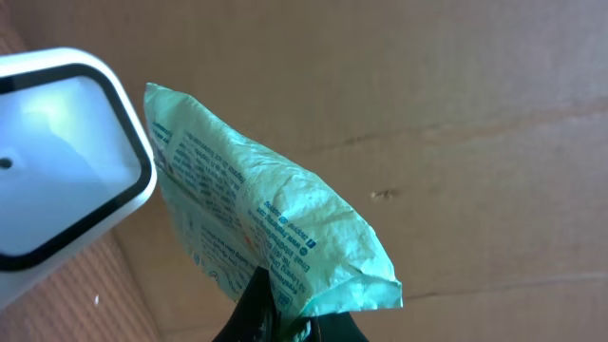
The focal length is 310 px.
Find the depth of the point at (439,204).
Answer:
The camera is 22.7 centimetres from the point at (439,204).
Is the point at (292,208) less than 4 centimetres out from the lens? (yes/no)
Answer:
No.
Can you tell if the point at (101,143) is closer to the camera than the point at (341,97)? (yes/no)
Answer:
Yes.
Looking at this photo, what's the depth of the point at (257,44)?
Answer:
Depth: 21.0 centimetres.
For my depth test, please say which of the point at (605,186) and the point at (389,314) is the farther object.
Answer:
the point at (389,314)
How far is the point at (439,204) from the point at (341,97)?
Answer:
My estimate is 10.7 centimetres.
